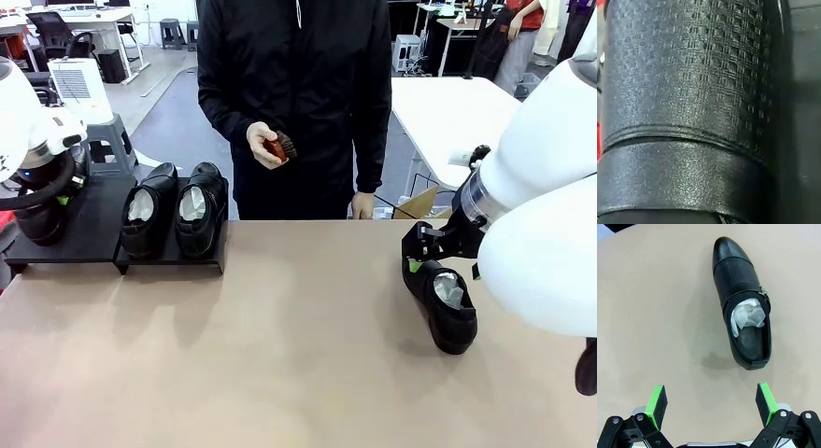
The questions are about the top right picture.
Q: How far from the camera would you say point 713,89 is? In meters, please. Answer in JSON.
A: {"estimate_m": 0.127}
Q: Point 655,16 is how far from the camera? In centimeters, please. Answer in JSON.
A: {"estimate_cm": 13.4}
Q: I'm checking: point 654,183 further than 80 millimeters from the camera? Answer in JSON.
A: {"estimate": true}
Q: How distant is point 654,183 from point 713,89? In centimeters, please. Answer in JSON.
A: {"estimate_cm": 3.5}
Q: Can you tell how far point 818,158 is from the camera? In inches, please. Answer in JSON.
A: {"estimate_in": 8.1}
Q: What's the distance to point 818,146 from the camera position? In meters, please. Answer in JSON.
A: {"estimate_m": 0.204}
